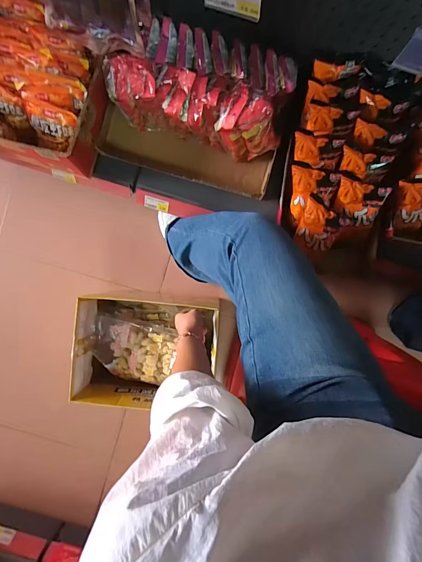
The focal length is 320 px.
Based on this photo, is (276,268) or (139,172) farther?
(139,172)

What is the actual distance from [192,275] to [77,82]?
1.569 ft

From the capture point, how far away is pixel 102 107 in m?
0.694

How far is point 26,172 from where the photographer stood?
850 millimetres

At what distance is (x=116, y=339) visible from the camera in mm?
721

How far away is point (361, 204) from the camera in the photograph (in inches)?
25.51

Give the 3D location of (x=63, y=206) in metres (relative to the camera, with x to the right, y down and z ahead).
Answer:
(-0.410, -0.206, 0.897)

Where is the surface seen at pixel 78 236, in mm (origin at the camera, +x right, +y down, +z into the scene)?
(-381, -129, 933)

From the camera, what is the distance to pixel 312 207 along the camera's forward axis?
644 mm

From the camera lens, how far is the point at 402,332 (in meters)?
0.860

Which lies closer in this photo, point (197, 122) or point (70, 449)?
point (197, 122)

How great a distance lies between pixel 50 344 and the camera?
0.980 meters

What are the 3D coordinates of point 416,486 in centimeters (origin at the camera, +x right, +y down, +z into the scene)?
(13.8, 13.8, 21.6)

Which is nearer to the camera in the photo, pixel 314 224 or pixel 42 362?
pixel 314 224

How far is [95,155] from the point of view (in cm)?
73.4

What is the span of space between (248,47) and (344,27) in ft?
0.582

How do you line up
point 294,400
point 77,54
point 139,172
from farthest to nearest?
point 139,172, point 77,54, point 294,400

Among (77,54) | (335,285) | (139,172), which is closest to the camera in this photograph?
(77,54)

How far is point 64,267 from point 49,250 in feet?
0.203

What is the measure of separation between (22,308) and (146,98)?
68.7 centimetres

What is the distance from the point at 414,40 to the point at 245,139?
1.290 feet

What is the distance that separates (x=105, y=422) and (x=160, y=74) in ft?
3.216

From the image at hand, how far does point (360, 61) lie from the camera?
1.961 ft
